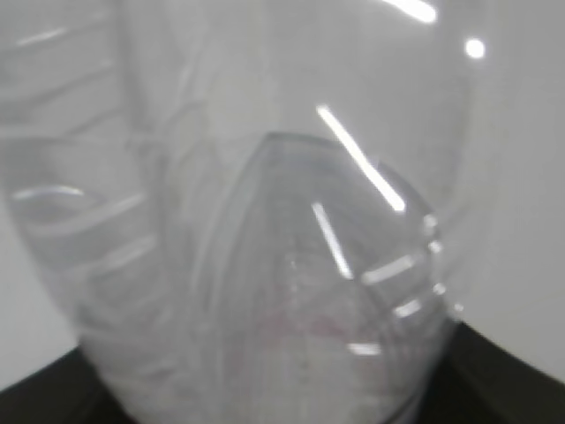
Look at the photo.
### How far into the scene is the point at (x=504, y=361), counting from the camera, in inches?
2.9 in

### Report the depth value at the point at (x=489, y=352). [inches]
3.0 in

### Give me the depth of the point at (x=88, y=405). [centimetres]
6.3 cm

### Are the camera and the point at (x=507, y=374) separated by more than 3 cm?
yes

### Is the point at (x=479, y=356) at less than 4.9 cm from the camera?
no

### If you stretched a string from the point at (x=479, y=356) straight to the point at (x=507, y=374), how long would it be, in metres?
0.006 m

